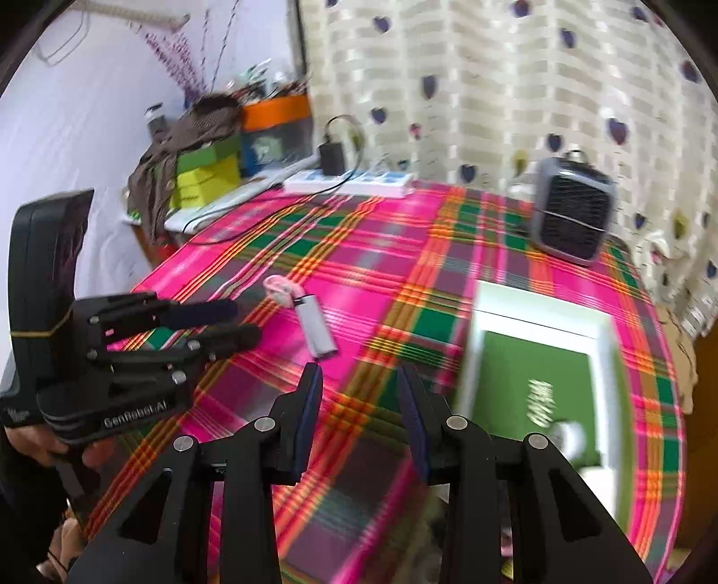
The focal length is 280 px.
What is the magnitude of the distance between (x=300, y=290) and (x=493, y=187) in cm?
56.0

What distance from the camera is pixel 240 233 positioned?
41.7 centimetres

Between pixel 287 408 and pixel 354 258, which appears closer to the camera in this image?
pixel 287 408

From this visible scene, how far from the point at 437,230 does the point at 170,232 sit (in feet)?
2.076

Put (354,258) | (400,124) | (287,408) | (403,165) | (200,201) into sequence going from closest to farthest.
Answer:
1. (287,408)
2. (354,258)
3. (200,201)
4. (400,124)
5. (403,165)

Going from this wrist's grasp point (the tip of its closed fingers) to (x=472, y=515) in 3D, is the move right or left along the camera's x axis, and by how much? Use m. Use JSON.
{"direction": "right", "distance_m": 0.024}

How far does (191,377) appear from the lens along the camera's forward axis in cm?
11.3

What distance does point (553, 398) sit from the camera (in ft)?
0.555

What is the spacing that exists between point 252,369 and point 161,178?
60.4 cm

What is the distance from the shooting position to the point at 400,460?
16.0 cm

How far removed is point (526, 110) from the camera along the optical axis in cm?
40.9

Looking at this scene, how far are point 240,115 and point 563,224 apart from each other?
766 millimetres

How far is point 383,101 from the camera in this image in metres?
0.560

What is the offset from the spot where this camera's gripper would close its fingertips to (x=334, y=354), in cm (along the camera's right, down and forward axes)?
(-2.0, 0.8, 10.0)

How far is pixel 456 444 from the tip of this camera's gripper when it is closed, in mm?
67

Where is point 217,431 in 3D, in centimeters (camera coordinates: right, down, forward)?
(-11.1, 10.3, 18.1)

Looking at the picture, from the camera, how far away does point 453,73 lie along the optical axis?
414 mm

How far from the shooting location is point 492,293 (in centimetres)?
22.3

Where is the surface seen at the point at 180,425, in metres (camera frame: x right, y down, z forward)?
(-0.151, 0.106, 0.183)

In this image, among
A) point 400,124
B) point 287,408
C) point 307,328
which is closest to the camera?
point 287,408

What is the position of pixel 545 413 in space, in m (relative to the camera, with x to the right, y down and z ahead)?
(0.143, 0.085, 0.161)

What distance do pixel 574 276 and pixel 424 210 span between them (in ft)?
0.818

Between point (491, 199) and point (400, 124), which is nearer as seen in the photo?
point (491, 199)

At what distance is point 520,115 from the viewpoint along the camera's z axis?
0.429 metres

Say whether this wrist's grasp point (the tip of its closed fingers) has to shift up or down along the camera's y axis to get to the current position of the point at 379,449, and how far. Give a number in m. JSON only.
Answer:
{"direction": "down", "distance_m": 0.063}

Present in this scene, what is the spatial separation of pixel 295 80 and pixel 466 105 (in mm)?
483
